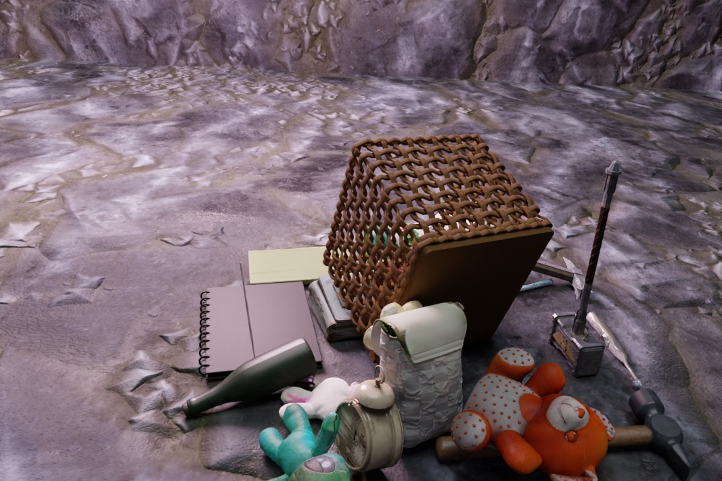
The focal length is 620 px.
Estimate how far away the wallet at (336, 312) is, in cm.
101.3
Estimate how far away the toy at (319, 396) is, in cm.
81.3
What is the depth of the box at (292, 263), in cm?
113.7
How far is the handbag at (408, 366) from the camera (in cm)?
78.3
